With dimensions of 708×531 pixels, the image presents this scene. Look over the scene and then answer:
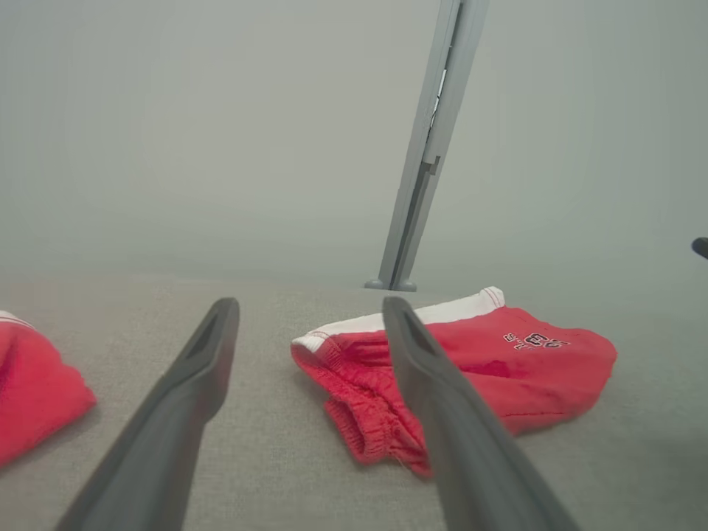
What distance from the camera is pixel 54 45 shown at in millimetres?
499

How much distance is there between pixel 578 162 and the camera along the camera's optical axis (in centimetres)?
72.5

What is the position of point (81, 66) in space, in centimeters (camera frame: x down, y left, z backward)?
(-31.1, 42.1, -51.9)

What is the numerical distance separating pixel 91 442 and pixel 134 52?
0.57 metres

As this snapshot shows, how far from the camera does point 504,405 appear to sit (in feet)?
0.80

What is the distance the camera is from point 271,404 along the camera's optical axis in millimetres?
251

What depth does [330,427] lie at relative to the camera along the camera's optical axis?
0.24 metres

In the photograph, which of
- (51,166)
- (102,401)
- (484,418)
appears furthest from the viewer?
(51,166)

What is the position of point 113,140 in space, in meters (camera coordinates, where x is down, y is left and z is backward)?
(-0.212, 0.402, -0.572)

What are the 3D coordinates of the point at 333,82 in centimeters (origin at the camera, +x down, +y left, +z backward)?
(-30.1, 3.3, -60.1)

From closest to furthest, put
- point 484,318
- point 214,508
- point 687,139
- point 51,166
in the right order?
1. point 214,508
2. point 484,318
3. point 51,166
4. point 687,139

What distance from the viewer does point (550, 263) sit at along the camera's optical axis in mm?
816

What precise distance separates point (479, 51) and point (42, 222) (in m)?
0.83

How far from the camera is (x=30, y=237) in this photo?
613 millimetres

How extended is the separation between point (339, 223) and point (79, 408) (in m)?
0.55

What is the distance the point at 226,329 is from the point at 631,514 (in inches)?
11.40

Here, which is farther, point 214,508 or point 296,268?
point 296,268

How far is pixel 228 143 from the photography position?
609 mm

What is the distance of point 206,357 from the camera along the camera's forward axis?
0.07 metres

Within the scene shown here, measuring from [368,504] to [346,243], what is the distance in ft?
1.82

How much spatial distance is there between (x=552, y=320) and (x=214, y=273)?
0.57 meters

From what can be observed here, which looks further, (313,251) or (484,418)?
(313,251)
